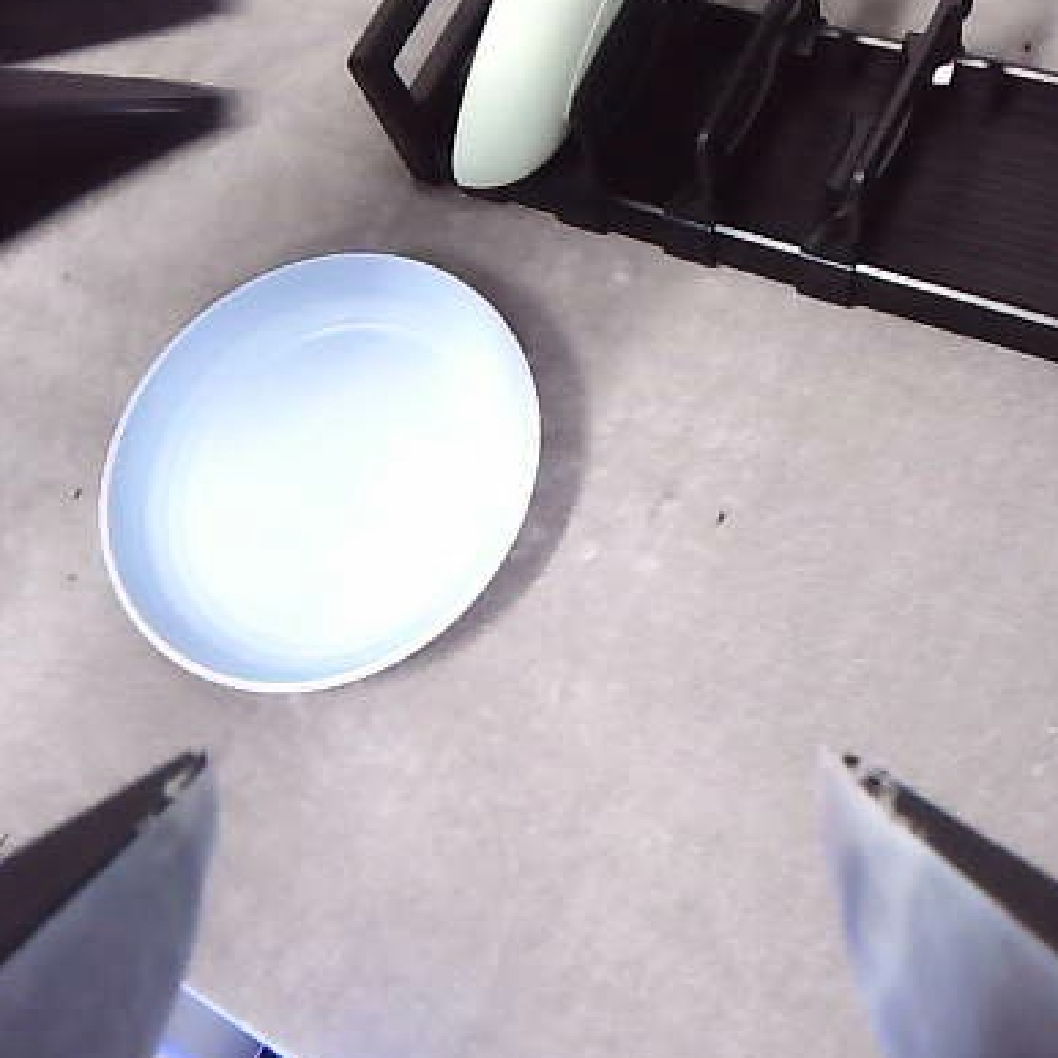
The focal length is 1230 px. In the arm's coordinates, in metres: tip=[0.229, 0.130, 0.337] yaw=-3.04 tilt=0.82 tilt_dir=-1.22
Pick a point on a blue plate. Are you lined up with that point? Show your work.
Blue plate: pixel (326, 471)
Spot straight below the gripper: (771, 999)
Gap right in the picture ≈ -0.177 m
Gap up in the picture ≈ 0.217 m
Picture right, in the arm's axes = (cos(yaw), sin(yaw)) = (cos(-3.04), sin(-3.04)) = (-0.995, -0.101)
Picture up, in the arm's axes = (-sin(yaw), cos(yaw)) = (0.101, -0.995)
Move = gap right · picture right + gap up · picture up = -0.177 · (-0.995, -0.101) + 0.217 · (0.101, -0.995) = (0.198, -0.198) m
Goal = tip + move = (0.229, 0.130) + (0.198, -0.198) = (0.427, -0.068) m
Length of the move = √(0.198² + (-0.198)²) = 0.280 m
Lined up (within 0.02 m)? 0.280 ≥ 0.02, so no
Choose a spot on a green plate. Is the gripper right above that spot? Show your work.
Green plate: pixel (559, 20)
Spot straight below the gripper: (771, 999)
Gap right in the picture ≈ -0.040 m
Gap up in the picture ≈ 0.303 m
Picture right, in the arm's axes = (cos(yaw), sin(yaw)) = (cos(-3.04), sin(-3.04)) = (-0.995, -0.101)
Picture up, in the arm's axes = (-sin(yaw), cos(yaw)) = (0.101, -0.995)
Move = gap right · picture right + gap up · picture up = -0.040 · (-0.995, -0.101) + 0.303 · (0.101, -0.995) = (0.070, -0.297) m
Goal = tip + move = (0.229, 0.130) + (0.070, -0.297) = (0.299, -0.167) m
Length of the move = √(0.070² + (-0.297)²) = 0.305 m
Lined up (within 0.02 m)? 0.305 ≥ 0.02, so no
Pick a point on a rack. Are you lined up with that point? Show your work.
Rack: pixel (928, 165)
Spot straight below the gripper: (771, 999)
Gap right in the picture ≈ 0.085 m
Gap up in the picture ≈ 0.315 m
Picture right, in the arm's axes = (cos(yaw), sin(yaw)) = (cos(-3.04), sin(-3.04)) = (-0.995, -0.101)
Picture up, in the arm's axes = (-sin(yaw), cos(yaw)) = (0.101, -0.995)
Move = gap right · picture right + gap up · picture up = 0.085 · (-0.995, -0.101) + 0.315 · (0.101, -0.995) = (-0.053, -0.322) m
Goal = tip + move = (0.229, 0.130) + (-0.053, -0.322) = (0.176, -0.192) m
Length of the move = √((-0.053)² + (-0.322)²) = 0.326 m
Lined up (within 0.02 m)? 0.326 ≥ 0.02, so no
